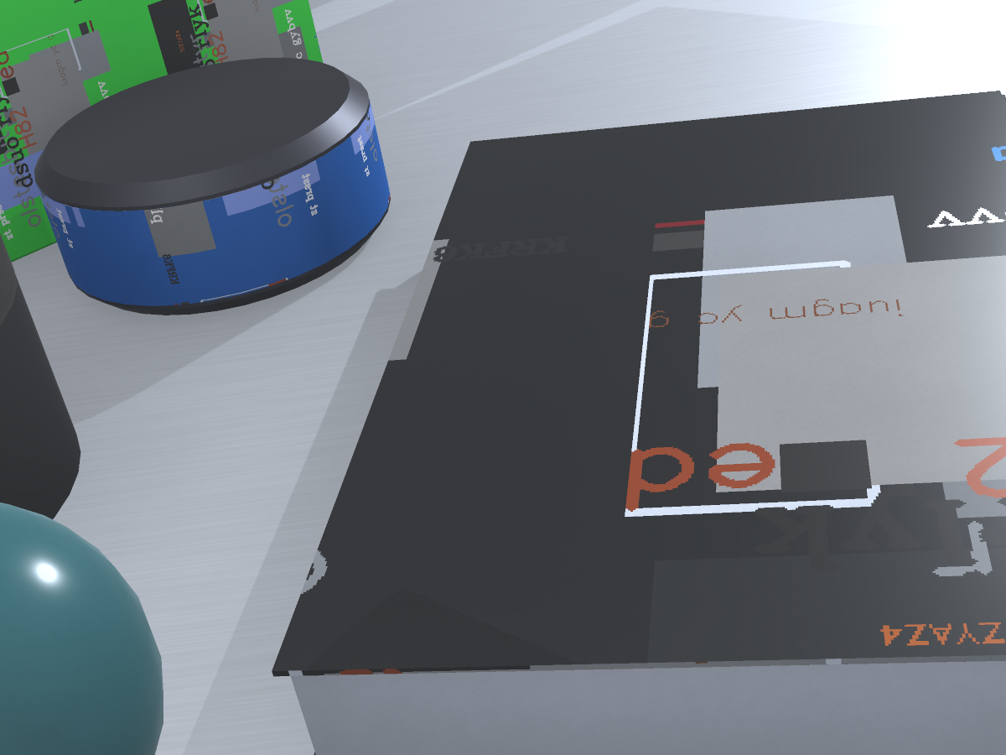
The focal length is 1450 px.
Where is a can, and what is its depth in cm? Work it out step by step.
Pixel: (215, 185)
Endpoints: (52, 228), (379, 146)
Apparent size = sqrt((379 - 52)^2 + (228 - 146)^2) = 337 px
True size: about 8.2 cm
Distance from the camera = focal length * true size / apparent size = 1450 * 8.2 / 337 = 35.3 cm
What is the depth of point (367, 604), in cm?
21.2
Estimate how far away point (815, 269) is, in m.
0.27
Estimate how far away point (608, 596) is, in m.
0.20
